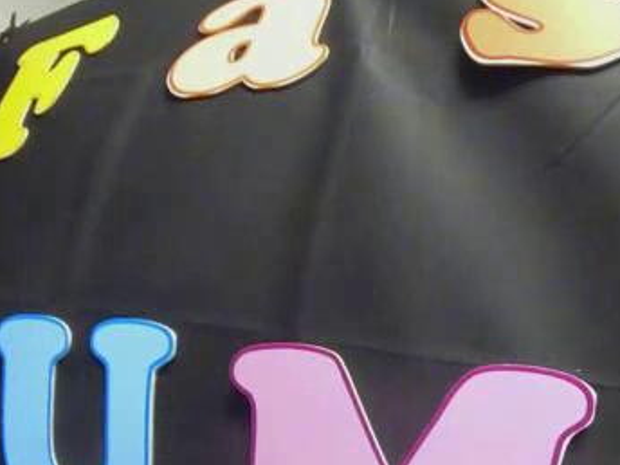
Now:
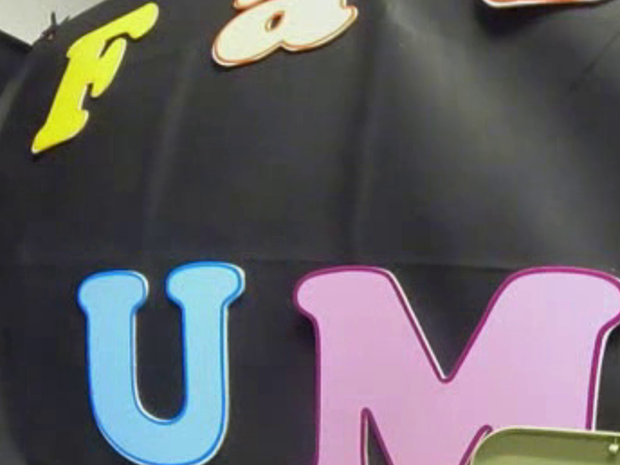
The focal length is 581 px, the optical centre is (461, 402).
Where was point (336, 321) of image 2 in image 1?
[275, 402]
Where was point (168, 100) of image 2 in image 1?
[113, 127]
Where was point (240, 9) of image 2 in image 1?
[204, 34]
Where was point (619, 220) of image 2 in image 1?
[587, 316]
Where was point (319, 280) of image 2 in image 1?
[259, 354]
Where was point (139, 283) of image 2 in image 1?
[62, 332]
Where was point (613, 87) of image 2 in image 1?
[597, 169]
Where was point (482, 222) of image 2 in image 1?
[441, 307]
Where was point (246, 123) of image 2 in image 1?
[195, 165]
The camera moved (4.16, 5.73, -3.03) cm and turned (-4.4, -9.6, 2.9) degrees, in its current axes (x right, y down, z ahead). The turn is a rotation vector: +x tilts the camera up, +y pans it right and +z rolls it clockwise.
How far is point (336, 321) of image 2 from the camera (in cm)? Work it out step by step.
In image 1: (275, 402)
Lens distortion: too large to triangulate
Estimated depth ≈ 58.6 cm
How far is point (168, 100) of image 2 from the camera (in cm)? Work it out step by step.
In image 1: (113, 127)
Lens distortion: too large to triangulate
Estimated depth ≈ 63.2 cm
